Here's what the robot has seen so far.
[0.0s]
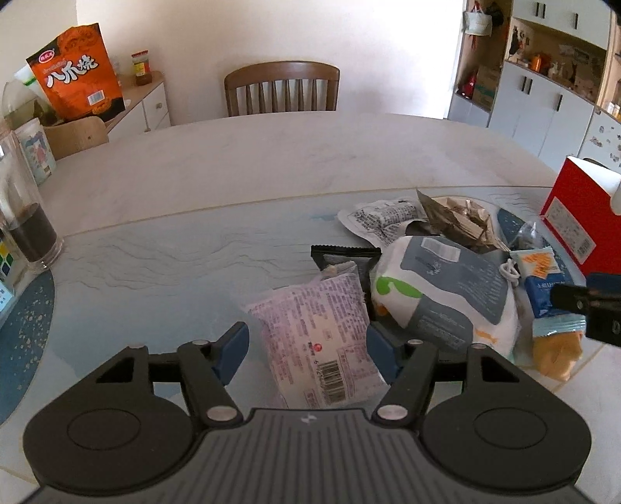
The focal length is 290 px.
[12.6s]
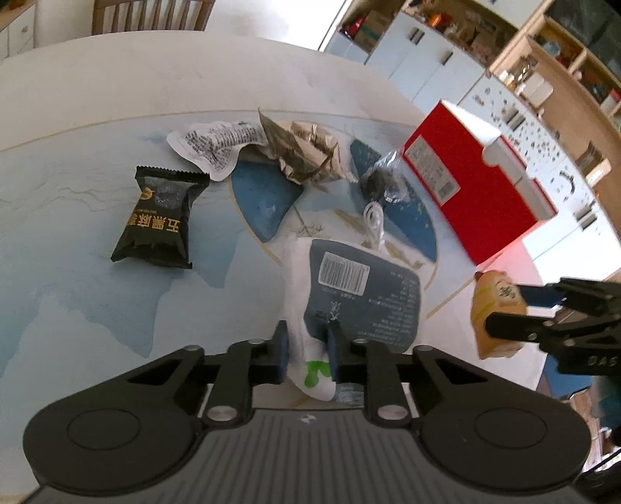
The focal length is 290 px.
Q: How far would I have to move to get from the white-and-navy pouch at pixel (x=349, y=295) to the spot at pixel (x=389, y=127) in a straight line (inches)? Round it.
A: 15 in
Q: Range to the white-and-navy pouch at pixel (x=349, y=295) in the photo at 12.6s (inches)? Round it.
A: 7 in
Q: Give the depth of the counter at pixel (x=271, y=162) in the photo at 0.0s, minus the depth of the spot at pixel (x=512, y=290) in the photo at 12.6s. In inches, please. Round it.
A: 8 in
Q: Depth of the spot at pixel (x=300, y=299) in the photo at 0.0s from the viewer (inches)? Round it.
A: 7 in
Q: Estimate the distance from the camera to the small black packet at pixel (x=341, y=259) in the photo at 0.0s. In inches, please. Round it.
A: 9 in
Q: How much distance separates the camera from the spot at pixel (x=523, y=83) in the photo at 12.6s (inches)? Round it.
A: 56 in
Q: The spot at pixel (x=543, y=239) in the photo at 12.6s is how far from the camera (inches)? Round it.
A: 59 in
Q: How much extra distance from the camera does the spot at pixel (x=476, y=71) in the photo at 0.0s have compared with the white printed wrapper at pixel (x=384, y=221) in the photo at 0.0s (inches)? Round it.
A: 71 in
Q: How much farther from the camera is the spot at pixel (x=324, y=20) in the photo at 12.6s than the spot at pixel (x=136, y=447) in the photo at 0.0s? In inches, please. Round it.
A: 39 in
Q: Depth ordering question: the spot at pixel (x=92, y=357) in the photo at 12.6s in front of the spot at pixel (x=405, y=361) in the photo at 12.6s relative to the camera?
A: No
